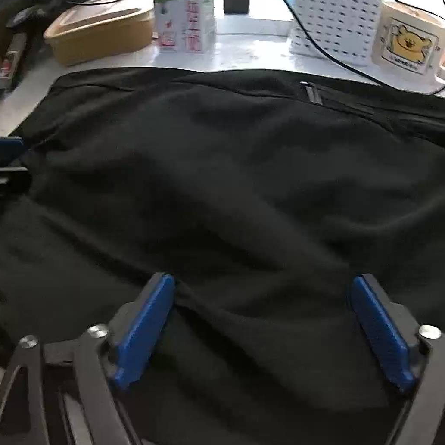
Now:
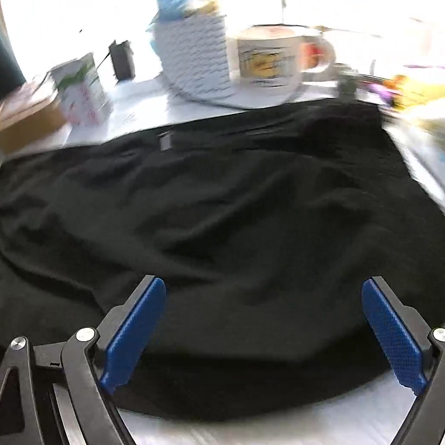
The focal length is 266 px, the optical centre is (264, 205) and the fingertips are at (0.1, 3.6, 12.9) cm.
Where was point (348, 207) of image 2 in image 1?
out of view
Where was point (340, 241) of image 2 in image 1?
out of view
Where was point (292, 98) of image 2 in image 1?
[435, 92]
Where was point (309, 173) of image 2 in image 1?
out of view
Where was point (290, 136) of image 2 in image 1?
out of view
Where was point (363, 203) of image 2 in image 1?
out of view
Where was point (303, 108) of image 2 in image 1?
out of view
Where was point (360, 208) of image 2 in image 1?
out of view
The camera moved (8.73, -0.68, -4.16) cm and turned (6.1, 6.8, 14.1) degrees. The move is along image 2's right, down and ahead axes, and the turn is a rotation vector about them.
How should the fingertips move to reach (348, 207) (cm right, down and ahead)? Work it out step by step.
In image 1: out of view, so can't triangulate
Depth ≈ 15.2 cm
Right of the camera ≈ 5.0 cm
Down from the camera ≈ 0.1 cm
From the fingertips = (right, down, depth) - fingertips = (5.0, 0.1, 15.2) - (0.1, 3.6, 12.9) = (4.9, -3.5, 2.3) cm
Is that point where the fingertips would close? no
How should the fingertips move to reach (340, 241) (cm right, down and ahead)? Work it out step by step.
In image 1: out of view, so can't triangulate
Depth ≈ 14.7 cm
Right of the camera ≈ 4.4 cm
Down from the camera ≈ 2.0 cm
From the fingertips = (right, down, depth) - fingertips = (4.4, 2.0, 14.7) - (0.1, 3.6, 12.9) = (4.3, -1.6, 1.8) cm
Is that point where the fingertips would close? no
